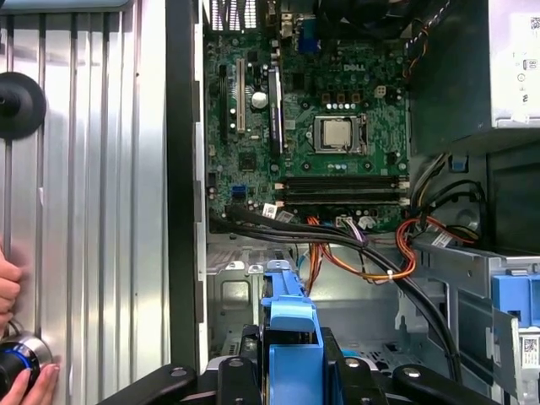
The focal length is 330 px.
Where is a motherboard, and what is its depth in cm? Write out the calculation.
Position in the image: (306, 120)
Edge pixels: (306, 17), (306, 215)
Apparent span = 215 − 17 = 198 px
Physical span ≈ 22.6 cm
Depth = focal length × physical span ÷ apparent span = 330 × 22.6 ÷ 198 = 37.7 cm
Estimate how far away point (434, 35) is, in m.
0.358
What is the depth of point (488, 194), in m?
0.414
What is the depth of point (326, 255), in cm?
34.4
